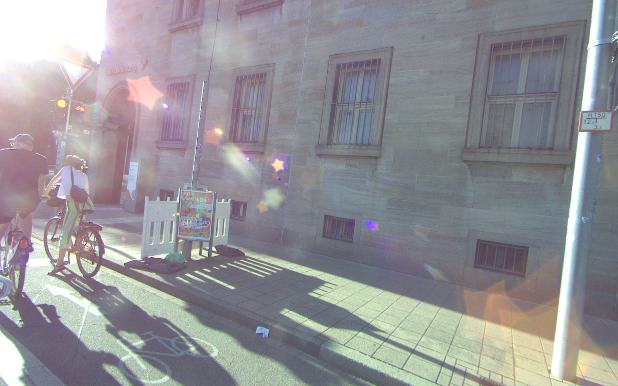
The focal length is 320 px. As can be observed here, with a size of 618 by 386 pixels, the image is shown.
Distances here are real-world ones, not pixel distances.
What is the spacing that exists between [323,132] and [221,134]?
3.60 metres

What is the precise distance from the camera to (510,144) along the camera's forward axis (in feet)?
20.1

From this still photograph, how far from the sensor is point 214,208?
5819mm

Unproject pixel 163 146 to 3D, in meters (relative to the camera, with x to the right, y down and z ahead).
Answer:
(-5.12, -1.86, 11.10)

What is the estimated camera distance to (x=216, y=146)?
9843 mm

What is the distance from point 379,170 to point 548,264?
3.50 m

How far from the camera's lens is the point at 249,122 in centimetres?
953

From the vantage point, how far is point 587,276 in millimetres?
3050

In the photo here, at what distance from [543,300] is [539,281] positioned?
31 cm

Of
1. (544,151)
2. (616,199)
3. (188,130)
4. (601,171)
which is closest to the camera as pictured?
(601,171)

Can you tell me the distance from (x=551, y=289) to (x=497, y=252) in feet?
3.22

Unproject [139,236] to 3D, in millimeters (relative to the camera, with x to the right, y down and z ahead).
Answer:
(-4230, 841, 7843)

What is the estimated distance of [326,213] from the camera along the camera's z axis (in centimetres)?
773

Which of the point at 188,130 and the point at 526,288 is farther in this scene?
the point at 188,130

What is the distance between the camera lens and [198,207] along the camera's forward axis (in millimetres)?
5783

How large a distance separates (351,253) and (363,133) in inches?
105

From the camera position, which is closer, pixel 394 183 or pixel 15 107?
pixel 394 183

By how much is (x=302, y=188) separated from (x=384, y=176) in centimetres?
216

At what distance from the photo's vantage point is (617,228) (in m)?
5.05

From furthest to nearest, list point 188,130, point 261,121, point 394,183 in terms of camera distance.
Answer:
point 188,130
point 261,121
point 394,183

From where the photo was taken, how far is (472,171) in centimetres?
616

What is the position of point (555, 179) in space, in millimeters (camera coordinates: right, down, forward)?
(4241, -372, 5490)

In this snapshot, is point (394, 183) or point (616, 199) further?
point (394, 183)
